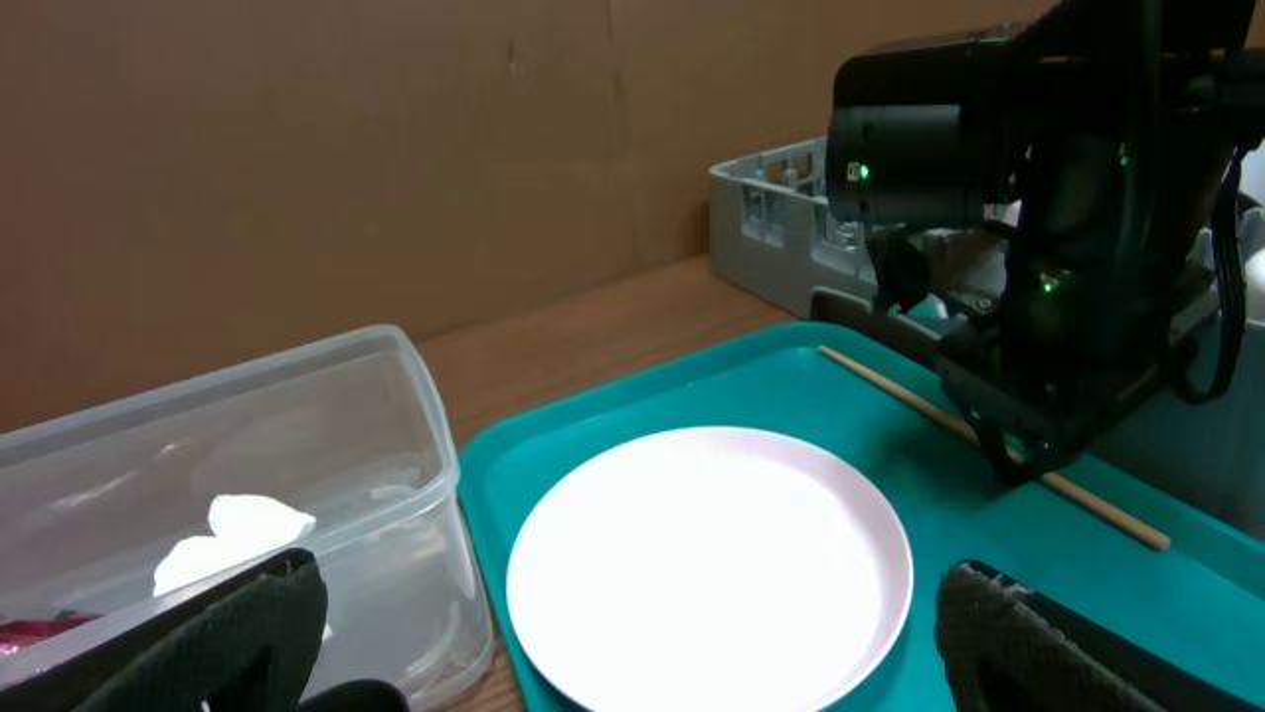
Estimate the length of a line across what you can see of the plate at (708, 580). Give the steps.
True size ≈ 18.5 cm
Edges: (508, 569), (912, 569)
Size in the image = 912 − 508 = 404 px
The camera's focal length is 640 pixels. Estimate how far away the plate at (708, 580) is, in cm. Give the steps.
Depth = focal length × true size / size in the image = 640 × 18.5 / 404 = 29.3 cm
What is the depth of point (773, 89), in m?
0.665
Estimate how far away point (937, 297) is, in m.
0.319
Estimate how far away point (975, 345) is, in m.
0.283
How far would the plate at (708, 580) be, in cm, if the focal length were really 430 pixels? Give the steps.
Depth = focal length × true size / size in the image = 430 × 18.5 / 404 = 19.7 cm
